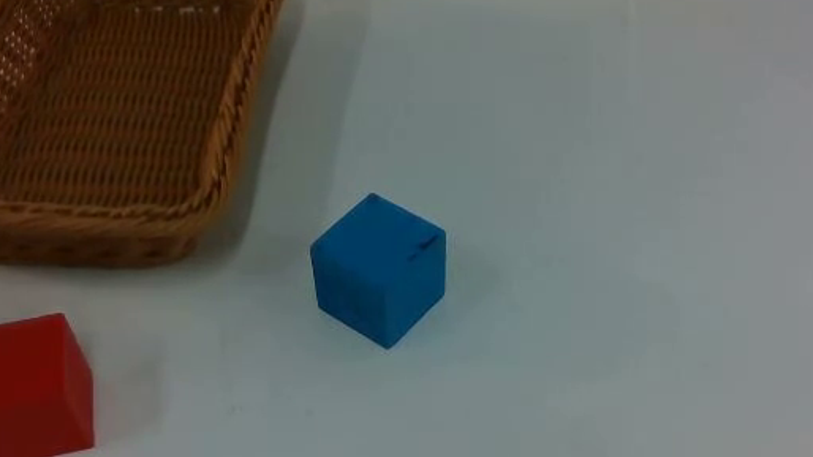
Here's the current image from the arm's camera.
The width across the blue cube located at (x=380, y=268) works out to 7 centimeters.
